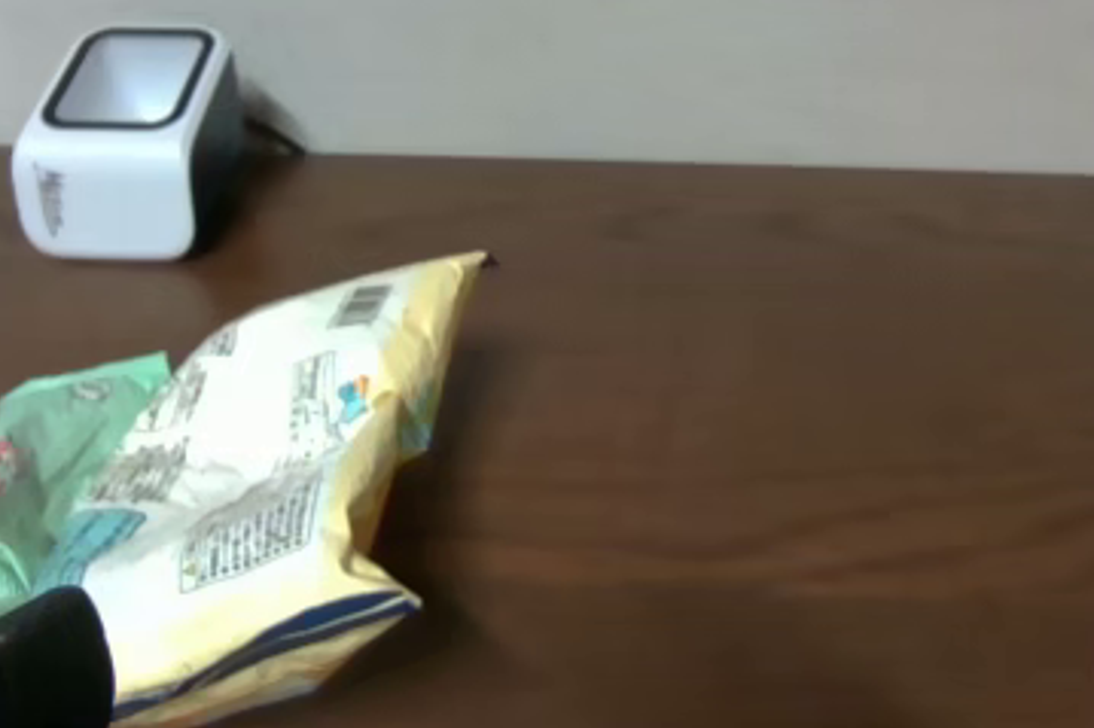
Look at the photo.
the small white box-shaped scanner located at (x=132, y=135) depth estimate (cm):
47.0
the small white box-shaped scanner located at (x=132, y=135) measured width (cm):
10.6
